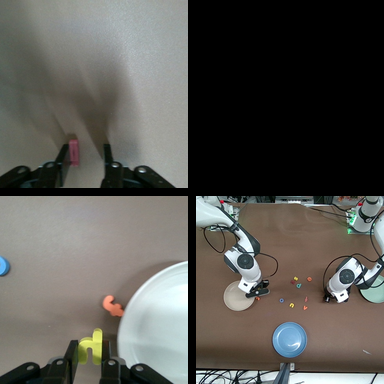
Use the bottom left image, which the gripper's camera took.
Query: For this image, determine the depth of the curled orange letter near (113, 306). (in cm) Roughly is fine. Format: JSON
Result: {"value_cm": 21}
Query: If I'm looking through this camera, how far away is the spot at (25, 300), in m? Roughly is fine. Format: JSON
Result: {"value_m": 0.22}
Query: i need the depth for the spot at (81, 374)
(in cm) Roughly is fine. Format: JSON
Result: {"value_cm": 22}
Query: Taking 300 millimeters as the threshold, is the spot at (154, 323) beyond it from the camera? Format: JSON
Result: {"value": false}
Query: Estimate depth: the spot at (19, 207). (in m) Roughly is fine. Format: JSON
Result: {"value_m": 0.20}
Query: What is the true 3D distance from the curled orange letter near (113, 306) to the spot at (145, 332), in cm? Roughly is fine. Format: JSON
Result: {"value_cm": 6}
